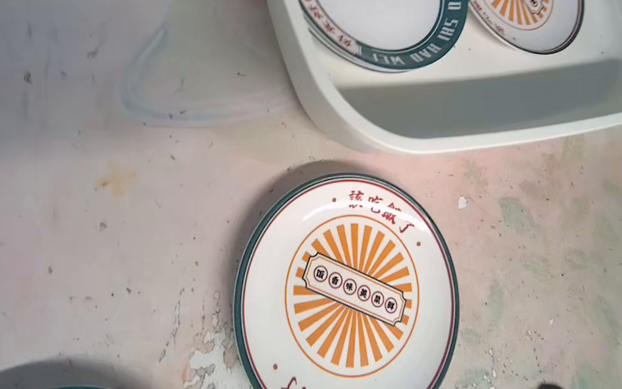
The estimated depth of point (x=396, y=221) from the camera is 34 centimetres.
From the look of it, point (x=270, y=266) is 31 centimetres from the camera.
The camera sees point (x=86, y=24) at a depth of 30 centimetres.
The z-distance from the camera to point (x=117, y=160) is 29 centimetres.
The distance from the camera to point (x=105, y=283) is 28 centimetres.
The range from the camera to point (x=145, y=294) is 28 centimetres.
The real-world distance between point (x=86, y=24) and point (x=0, y=124) is approximately 8 centimetres.
The camera is separated from point (x=0, y=124) by 27 centimetres.
